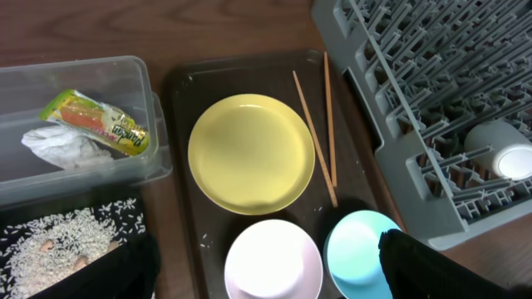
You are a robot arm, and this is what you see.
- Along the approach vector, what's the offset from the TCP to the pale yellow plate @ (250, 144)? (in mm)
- Around 302 mm
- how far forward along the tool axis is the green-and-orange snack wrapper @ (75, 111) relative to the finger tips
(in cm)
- Around 25.8 cm
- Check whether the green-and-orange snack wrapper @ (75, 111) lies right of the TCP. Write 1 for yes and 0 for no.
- 0
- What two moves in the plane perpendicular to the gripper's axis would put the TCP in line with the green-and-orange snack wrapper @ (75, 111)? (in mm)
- Left 247 mm and down 35 mm
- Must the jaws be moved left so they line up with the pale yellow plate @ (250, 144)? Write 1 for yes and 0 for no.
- 1
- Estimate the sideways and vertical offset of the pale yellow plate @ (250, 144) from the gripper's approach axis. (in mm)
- Left 26 mm and down 101 mm
